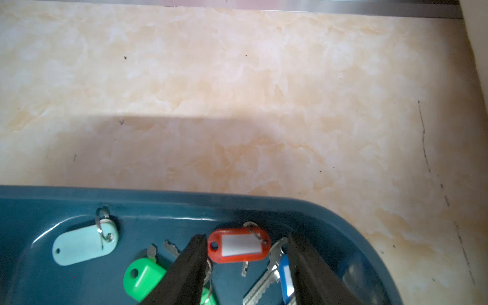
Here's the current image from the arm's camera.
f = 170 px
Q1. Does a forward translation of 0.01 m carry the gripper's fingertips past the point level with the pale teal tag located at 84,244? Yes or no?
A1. No.

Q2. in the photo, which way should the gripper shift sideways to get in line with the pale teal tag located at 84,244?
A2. left

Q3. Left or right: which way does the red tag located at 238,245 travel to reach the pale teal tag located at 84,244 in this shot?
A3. left

